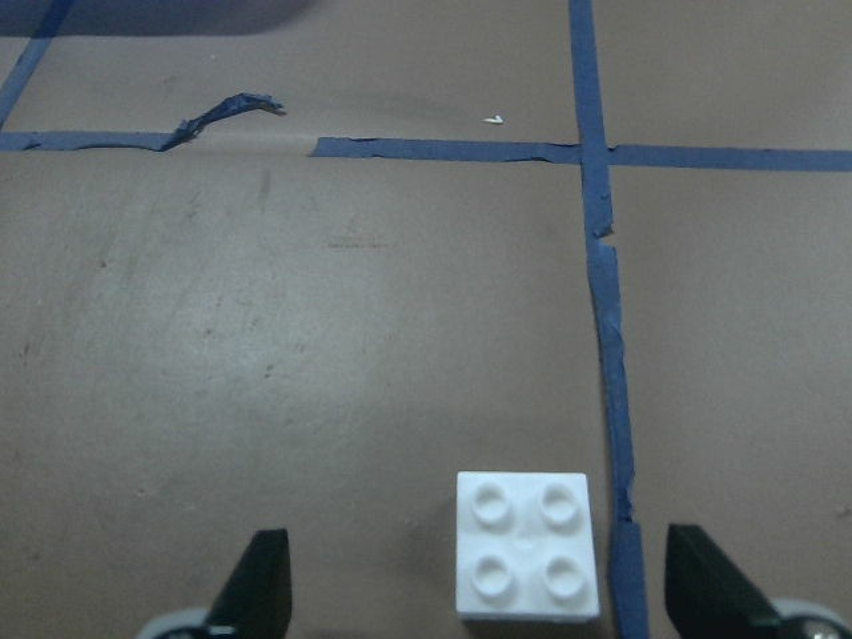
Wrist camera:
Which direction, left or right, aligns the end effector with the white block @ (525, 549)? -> Right.
